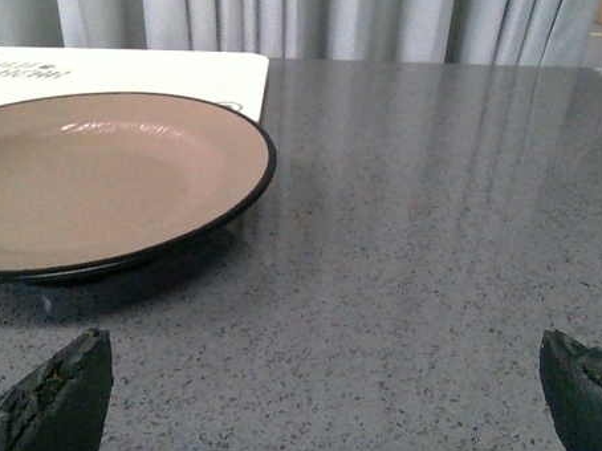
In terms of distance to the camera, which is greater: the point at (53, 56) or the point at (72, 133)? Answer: point at (53, 56)
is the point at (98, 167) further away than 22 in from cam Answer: No.
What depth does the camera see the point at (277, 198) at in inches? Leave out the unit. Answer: 14.2
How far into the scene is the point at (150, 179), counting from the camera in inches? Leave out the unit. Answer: 12.8
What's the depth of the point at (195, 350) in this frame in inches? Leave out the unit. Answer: 9.0
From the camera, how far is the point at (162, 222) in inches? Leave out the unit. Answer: 10.6
